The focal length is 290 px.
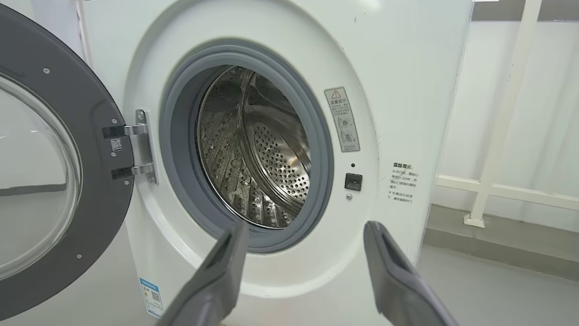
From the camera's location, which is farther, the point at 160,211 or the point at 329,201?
the point at 160,211

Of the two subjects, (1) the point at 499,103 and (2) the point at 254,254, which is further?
(1) the point at 499,103

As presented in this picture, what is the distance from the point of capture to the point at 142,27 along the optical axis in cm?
49.5

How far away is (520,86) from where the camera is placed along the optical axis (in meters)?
1.004

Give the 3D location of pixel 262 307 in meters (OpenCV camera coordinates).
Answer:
(-0.049, 0.263, 0.502)

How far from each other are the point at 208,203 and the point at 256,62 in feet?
0.996

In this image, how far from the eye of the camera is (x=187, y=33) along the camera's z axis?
1.558 feet

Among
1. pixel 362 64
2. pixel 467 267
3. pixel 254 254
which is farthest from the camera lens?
pixel 467 267

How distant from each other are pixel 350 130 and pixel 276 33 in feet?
0.514

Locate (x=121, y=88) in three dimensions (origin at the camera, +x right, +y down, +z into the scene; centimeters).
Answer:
(-30.2, -13.2, 55.3)

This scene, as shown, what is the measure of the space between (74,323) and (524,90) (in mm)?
1623

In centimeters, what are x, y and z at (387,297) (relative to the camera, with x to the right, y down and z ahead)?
(2.7, 3.7, 7.6)

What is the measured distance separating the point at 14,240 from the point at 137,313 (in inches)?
17.57

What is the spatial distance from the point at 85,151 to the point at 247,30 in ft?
1.073

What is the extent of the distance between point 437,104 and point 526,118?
105.8 cm

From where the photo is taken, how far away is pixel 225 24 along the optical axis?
438mm

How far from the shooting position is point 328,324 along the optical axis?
44.0cm

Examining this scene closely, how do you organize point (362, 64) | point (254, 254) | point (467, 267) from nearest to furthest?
point (362, 64) < point (254, 254) < point (467, 267)

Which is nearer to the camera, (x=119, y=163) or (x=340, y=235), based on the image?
(x=340, y=235)

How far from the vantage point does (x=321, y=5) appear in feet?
1.165

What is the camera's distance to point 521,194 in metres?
1.080

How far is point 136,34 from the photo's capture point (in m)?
0.506

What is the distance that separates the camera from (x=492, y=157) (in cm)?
108.6
